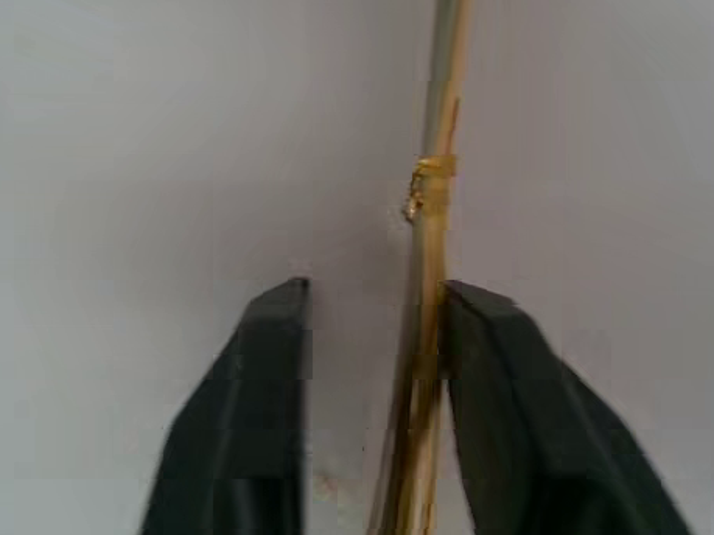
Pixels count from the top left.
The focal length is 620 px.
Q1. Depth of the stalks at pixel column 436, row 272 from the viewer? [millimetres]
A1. 95

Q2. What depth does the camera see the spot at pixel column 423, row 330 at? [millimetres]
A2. 93

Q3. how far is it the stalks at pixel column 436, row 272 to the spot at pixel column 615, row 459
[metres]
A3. 0.038

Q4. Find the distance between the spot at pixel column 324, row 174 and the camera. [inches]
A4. 4.3

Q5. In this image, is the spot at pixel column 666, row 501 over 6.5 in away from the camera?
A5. no

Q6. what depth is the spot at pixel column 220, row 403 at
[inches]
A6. 2.7

